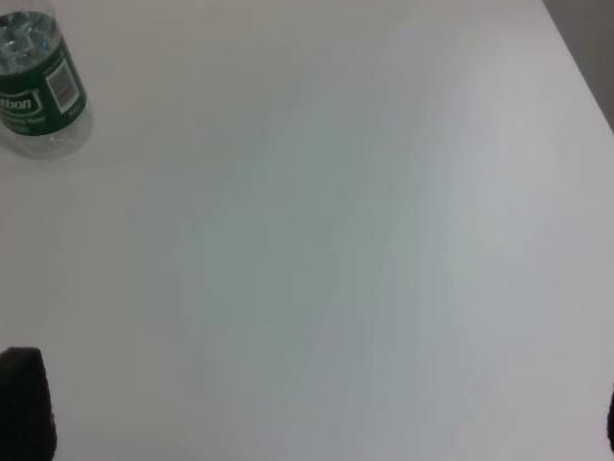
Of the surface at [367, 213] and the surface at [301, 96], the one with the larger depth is the surface at [301, 96].
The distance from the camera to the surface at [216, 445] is 33.9 cm.
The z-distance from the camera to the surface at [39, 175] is 45.2 cm.
